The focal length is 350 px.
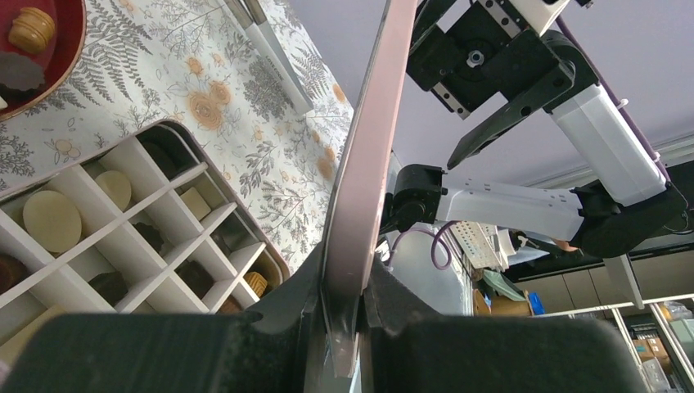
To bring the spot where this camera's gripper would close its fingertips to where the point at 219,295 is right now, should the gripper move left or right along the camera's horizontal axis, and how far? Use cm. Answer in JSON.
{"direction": "left", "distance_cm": 9.9}

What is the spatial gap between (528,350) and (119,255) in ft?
0.893

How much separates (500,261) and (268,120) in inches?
36.81

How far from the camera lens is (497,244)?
1.115m

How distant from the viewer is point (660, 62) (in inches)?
24.99

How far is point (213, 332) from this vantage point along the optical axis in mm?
32

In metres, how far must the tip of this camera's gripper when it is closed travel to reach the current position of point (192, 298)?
0.159

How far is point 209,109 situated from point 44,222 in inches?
8.54

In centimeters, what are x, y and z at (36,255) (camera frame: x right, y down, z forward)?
(-16.5, 2.9, 18.4)

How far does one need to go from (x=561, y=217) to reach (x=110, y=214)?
515mm

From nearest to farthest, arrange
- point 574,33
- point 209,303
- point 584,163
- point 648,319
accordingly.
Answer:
point 209,303
point 574,33
point 584,163
point 648,319

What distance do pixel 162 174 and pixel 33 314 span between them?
114mm

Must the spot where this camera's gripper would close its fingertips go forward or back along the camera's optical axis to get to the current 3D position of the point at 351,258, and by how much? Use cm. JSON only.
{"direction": "back", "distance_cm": 5.3}

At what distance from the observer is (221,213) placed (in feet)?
0.980

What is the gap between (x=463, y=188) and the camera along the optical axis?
1.650 ft

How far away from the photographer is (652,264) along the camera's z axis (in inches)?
139.79

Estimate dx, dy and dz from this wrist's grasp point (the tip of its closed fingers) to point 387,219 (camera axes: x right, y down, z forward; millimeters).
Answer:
(62, 11, 396)

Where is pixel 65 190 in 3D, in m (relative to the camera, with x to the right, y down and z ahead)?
(-0.180, -0.006, 0.221)

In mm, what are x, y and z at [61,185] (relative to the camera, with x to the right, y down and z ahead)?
(-181, -9, 219)

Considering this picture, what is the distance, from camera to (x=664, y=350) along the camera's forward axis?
326.5 cm

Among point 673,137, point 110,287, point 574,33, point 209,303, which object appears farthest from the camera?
point 673,137

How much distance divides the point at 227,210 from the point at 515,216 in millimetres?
395

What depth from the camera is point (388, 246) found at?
0.657m

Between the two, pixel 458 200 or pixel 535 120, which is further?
pixel 535 120

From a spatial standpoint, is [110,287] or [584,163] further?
[584,163]

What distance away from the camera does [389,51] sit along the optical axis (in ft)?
0.356
